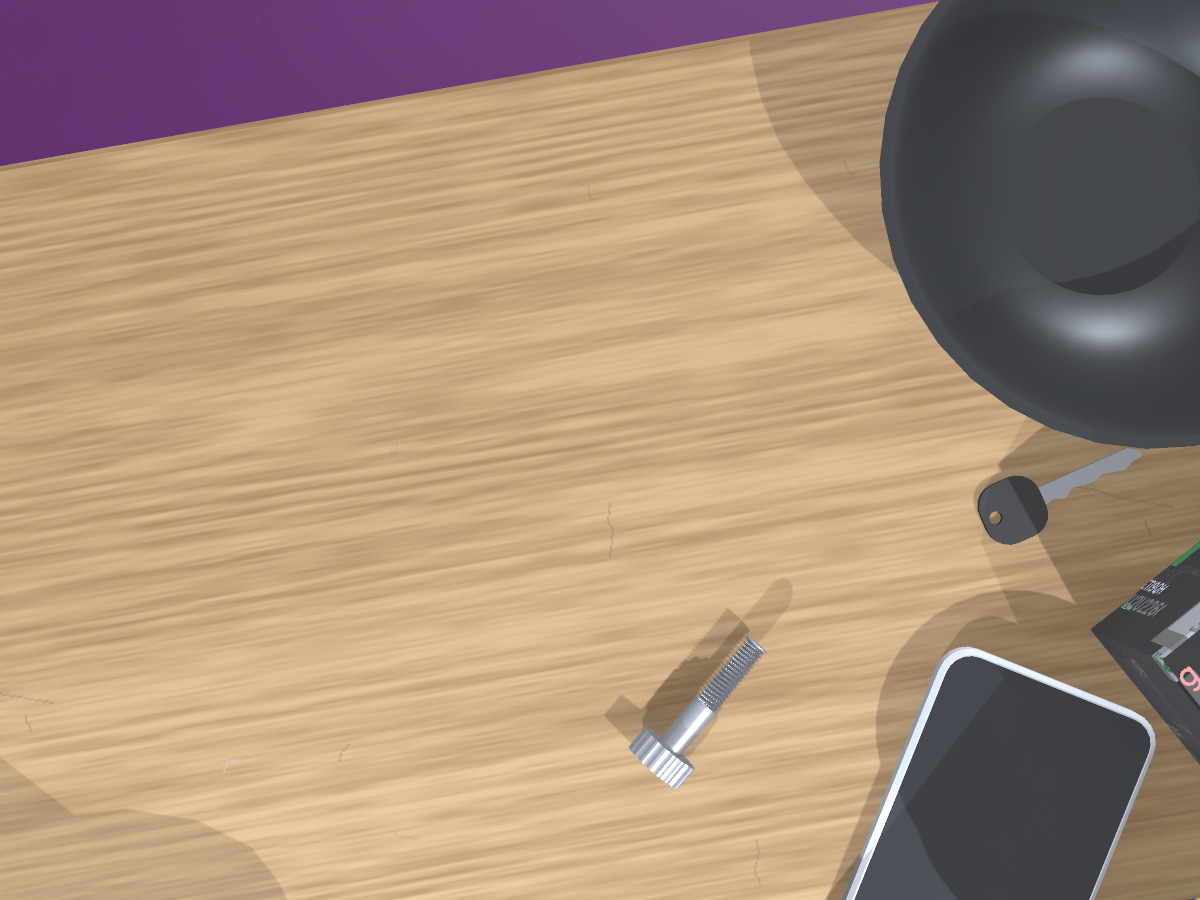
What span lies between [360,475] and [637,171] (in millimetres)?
124

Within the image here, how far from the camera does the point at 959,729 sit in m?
0.569

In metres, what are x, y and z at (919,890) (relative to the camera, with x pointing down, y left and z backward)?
(0.131, -0.095, -0.570)

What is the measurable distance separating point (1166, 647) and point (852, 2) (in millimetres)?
868

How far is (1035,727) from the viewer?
569 mm

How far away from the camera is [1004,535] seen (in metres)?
0.573

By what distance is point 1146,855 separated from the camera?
57.8 cm

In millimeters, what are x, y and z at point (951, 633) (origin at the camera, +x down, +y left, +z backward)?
(55, -106, -577)

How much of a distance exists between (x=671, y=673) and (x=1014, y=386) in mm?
134

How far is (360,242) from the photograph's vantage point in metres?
0.575

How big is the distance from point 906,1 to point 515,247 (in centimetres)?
80.0

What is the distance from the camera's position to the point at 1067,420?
1.703 ft

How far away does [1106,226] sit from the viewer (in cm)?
57.0

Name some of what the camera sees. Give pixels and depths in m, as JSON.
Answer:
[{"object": "bolt", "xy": [693, 720], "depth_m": 0.564}]

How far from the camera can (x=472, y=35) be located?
1.300m
